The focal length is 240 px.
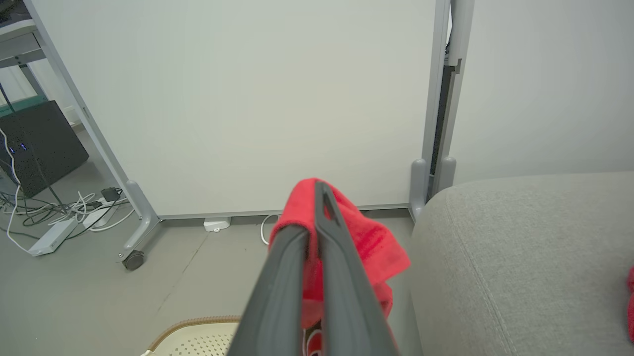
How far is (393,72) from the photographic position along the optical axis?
1.884 ft

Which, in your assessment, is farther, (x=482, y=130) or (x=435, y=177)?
(x=435, y=177)

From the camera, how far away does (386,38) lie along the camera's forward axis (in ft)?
1.761

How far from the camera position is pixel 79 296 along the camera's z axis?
2.382 ft

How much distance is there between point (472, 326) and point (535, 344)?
0.194ft

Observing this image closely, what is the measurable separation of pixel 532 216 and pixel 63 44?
107.4cm

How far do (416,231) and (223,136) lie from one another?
0.569m

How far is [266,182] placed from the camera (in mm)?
784

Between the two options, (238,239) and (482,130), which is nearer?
(482,130)

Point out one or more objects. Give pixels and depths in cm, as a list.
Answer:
- power strip (52, 234): 97.4 cm

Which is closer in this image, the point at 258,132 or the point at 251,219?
the point at 258,132

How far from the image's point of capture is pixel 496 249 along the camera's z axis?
11.43 inches

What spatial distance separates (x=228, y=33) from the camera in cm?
55.5

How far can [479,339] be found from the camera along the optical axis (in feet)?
0.788

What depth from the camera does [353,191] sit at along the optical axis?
0.777 m

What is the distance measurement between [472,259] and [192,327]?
19.97 inches

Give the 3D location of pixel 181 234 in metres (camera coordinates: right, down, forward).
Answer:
(-0.518, 0.223, 0.921)

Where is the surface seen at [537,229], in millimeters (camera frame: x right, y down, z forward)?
(281, 68, 293)
